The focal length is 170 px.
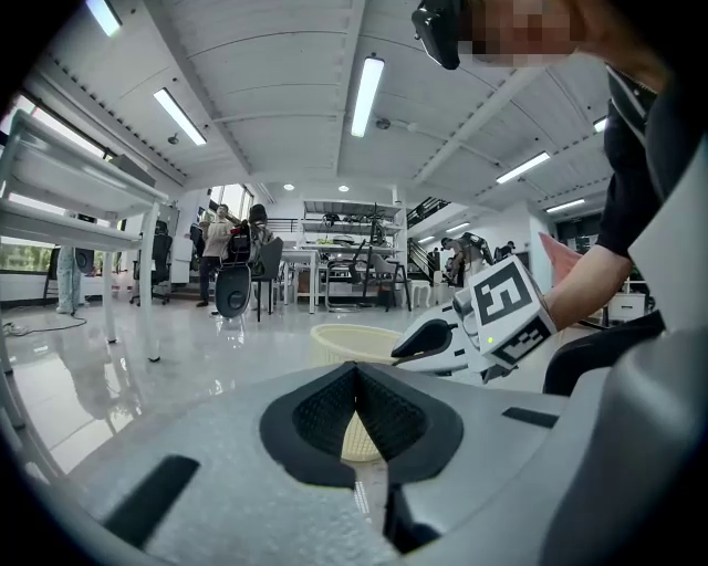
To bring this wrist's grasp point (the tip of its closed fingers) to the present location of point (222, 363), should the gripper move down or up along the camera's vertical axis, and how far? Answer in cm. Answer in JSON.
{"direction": "down", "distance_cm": 34.1}

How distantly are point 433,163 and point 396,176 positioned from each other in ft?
3.224

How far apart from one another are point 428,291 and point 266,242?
7.644 ft

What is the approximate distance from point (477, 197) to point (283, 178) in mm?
5197

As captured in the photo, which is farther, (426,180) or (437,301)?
(426,180)

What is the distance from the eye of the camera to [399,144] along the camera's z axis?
8.360 ft

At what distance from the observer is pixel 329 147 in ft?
8.845

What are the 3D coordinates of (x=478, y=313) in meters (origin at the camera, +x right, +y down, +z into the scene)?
(0.117, 0.031, 0.134)

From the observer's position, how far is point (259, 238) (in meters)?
1.431

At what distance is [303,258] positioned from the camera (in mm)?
2138

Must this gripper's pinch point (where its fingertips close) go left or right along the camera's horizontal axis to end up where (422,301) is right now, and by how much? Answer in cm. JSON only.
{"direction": "right", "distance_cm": 110.8}

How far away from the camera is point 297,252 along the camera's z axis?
1.921 meters

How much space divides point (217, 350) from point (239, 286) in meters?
0.675

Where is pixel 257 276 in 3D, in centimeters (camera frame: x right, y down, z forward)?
(-89.4, -2.9, 142.6)

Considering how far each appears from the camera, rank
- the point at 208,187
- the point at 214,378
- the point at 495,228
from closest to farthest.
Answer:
the point at 214,378 → the point at 208,187 → the point at 495,228

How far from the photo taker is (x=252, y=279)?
1.413 metres

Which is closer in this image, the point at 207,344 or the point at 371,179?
the point at 207,344

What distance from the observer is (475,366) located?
5.32 inches

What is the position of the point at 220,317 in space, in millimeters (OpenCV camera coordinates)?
(-1387, 396, 1458)

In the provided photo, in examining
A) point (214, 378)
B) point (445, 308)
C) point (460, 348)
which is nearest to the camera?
point (460, 348)

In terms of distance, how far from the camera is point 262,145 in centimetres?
244.6

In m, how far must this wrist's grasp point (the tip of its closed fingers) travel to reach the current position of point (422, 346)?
0.152

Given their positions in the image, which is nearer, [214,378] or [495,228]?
[214,378]

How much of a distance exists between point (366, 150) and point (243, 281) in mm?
3203

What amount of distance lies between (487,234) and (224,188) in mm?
9548

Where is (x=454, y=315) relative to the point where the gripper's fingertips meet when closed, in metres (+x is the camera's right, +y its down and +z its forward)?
(0.120, -0.008, 0.082)

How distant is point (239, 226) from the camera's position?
131.8 centimetres
